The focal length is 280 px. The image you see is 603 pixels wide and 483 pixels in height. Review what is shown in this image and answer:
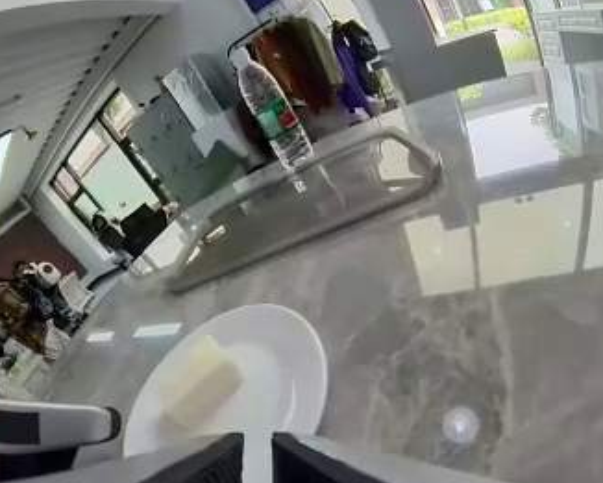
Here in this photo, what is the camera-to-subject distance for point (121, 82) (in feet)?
10.100

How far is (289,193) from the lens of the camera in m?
0.424

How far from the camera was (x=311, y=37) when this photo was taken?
233.7 cm

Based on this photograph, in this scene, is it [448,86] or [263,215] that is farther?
[448,86]

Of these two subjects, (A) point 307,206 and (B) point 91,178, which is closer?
(A) point 307,206

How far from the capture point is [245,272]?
0.290 metres

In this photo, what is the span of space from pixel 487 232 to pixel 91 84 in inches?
184.14

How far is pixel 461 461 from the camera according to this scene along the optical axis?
85mm

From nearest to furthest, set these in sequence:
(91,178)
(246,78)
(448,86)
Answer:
1. (246,78)
2. (448,86)
3. (91,178)

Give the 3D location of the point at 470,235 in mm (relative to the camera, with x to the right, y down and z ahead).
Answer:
(119, -7, 189)

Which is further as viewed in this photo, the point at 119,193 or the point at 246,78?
the point at 119,193

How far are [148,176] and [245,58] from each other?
435.8 cm

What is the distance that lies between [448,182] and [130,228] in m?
2.475

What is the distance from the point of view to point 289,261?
268mm

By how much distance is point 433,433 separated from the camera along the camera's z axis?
0.099 m

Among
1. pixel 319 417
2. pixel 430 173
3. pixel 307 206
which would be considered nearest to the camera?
pixel 319 417

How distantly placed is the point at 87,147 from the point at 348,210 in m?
5.383

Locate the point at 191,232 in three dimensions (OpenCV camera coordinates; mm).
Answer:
(-220, -23, 535)

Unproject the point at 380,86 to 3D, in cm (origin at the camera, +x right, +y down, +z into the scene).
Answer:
(77.9, -150.1, 261.1)

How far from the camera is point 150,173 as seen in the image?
4.025 metres

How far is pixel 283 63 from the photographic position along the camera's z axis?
95.29 inches

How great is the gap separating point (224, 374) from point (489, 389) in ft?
0.470

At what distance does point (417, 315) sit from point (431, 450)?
76 mm
